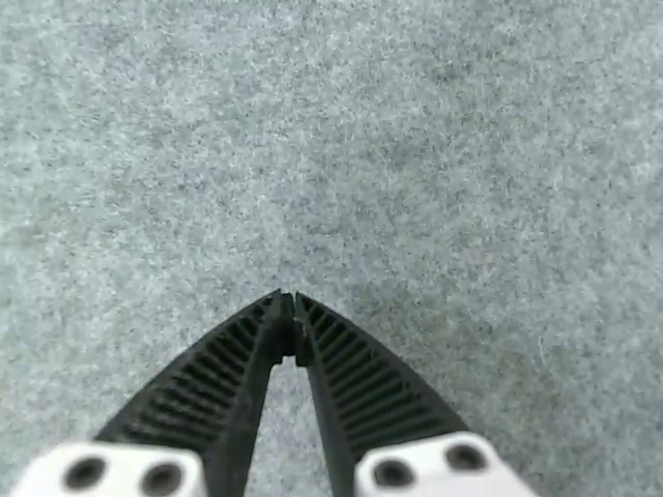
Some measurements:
- How far off is the surface at (373, 162) from whoever took this picture?
- 149 mm from the camera.
- Which one is more in the foreground, the surface at (340, 439) or the surface at (556, 398)?
- Going with the surface at (340, 439).
- Compute the depth of the surface at (441, 388) in camera coordinates.
- It's 143 mm away.
